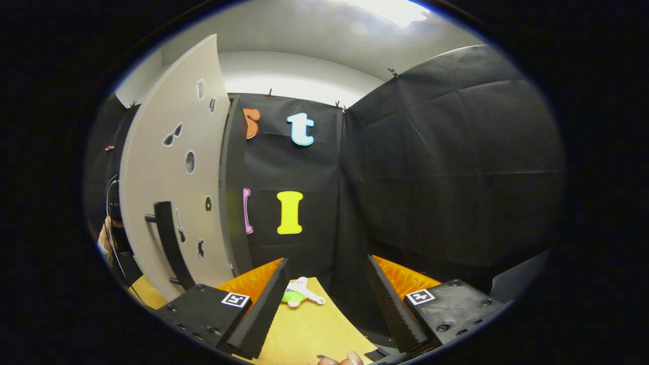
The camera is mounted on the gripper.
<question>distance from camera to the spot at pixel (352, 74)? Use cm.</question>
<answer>Around 139.2 cm.</answer>
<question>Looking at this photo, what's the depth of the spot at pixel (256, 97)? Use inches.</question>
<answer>About 34.9 in from the camera.</answer>
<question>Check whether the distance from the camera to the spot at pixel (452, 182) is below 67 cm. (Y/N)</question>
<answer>Y.</answer>
